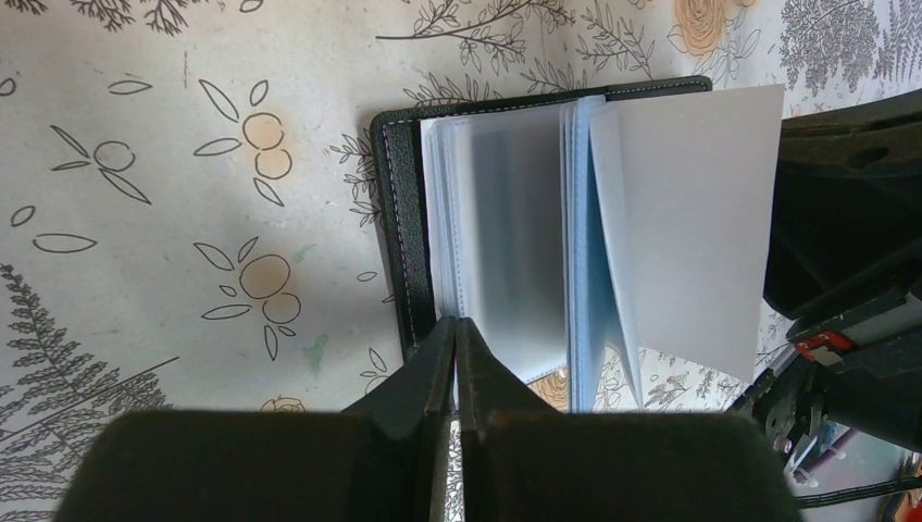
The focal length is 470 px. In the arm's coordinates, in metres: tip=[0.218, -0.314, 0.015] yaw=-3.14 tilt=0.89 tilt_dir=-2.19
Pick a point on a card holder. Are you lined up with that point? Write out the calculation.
Card holder: at (395, 124)
Where the gripper would land, going straight down: (440, 317)
Offset right in the image ~ -0.018 m
Offset up in the image ~ 0.060 m
Image right, in the arm's axes = (cos(yaw), sin(yaw)) = (cos(-3.14), sin(-3.14)) = (-1.000, -0.002)
Image up, in the arm's axes = (-sin(yaw), cos(yaw)) = (0.002, -1.000)
Move = offset right * image right + offset up * image up = -0.018 * (-1.000, -0.002) + 0.060 * (0.002, -1.000) = (0.018, -0.060) m
Goal = tip + move = (0.218, -0.314) + (0.018, -0.060) = (0.236, -0.374) m
Length of the move = sqrt(0.018**2 + (-0.060)**2) = 0.063 m
Lined up (within 0.02 m)? 0.063 >= 0.02, so no
